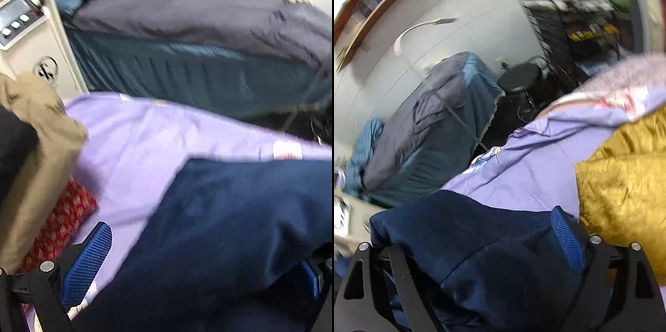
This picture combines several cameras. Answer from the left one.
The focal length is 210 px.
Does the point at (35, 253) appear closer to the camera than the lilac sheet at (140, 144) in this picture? yes
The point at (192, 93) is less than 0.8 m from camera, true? no
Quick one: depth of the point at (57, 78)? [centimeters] I'd say 85.5 cm.
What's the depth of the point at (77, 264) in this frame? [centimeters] The depth is 7.6 cm.
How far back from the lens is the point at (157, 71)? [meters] About 1.019 m.
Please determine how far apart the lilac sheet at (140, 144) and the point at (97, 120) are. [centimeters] 13.3 cm or so.
